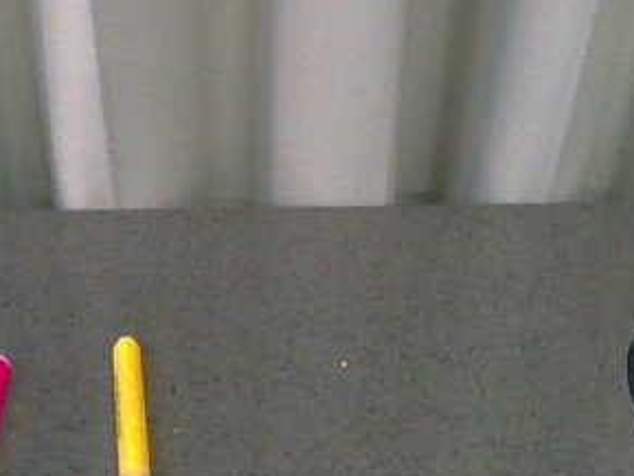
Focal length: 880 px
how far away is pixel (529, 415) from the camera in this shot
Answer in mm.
501
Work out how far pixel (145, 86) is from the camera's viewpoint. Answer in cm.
59.4
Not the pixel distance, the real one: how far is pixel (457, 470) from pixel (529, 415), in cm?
6.0
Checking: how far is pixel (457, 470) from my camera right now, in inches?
18.3
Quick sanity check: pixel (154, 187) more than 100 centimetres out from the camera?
No.
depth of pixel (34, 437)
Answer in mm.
457
